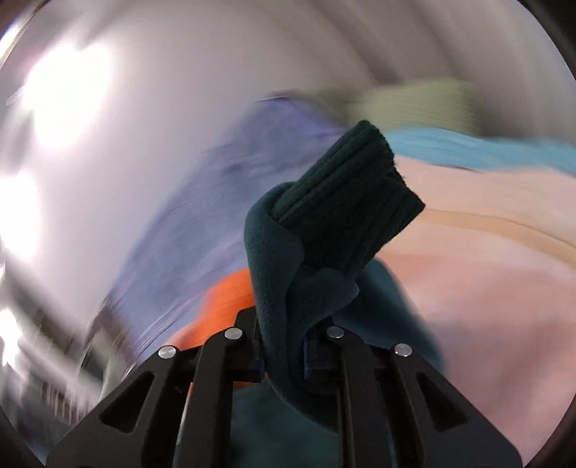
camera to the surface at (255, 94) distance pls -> The depth is 107.0 cm.
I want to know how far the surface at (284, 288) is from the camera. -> Roughly 8.5 cm.
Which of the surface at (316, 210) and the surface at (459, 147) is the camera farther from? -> The surface at (459, 147) is farther.
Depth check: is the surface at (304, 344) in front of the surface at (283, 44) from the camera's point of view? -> yes
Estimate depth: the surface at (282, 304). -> Approximately 8.3 cm.
